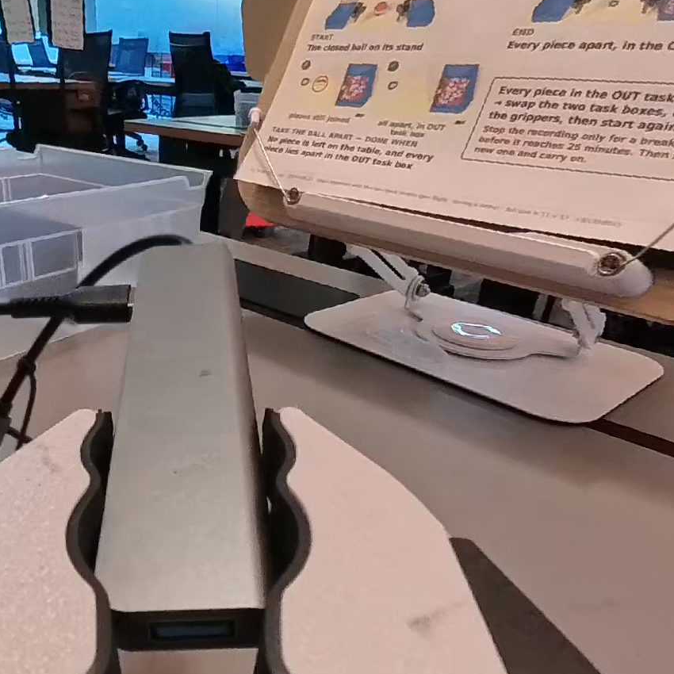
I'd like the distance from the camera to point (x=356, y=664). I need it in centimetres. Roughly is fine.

7 cm.

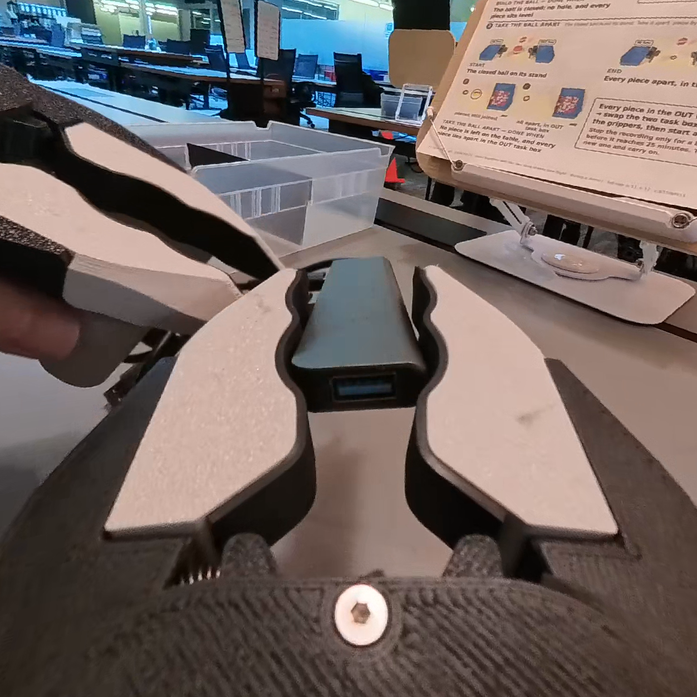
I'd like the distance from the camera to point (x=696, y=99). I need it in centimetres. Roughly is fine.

32 cm.

